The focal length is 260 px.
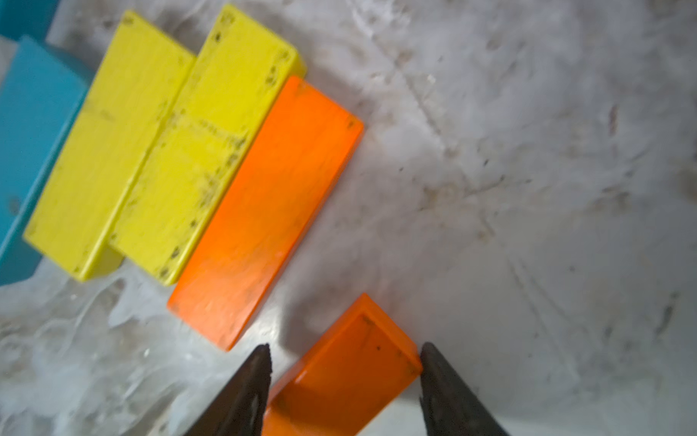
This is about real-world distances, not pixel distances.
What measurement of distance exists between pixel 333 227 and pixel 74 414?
0.480 ft

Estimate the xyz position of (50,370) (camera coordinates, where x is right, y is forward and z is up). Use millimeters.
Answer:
(-136, 117, -65)

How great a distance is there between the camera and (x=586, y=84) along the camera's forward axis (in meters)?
0.09

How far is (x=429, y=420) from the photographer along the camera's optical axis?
0.286ft

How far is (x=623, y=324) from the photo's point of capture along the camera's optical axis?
0.308 feet

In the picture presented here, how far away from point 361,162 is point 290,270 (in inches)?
1.89

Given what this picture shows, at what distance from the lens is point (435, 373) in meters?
0.08

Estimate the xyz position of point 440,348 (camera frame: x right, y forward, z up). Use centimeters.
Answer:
(3.5, 10.1, -4.7)

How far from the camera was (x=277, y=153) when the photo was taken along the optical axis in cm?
8.5

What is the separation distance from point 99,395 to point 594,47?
23.6 centimetres

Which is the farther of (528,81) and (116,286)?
(116,286)

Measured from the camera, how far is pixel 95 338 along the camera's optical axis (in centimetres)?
11.4

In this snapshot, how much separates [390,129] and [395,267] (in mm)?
48

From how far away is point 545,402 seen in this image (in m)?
0.10

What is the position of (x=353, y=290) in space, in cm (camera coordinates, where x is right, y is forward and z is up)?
(0.2, 10.0, -2.6)

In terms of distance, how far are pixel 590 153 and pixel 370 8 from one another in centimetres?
9.0

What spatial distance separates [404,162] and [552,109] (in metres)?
0.05

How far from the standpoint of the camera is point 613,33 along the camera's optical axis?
0.278ft

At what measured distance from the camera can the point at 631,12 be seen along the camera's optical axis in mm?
84
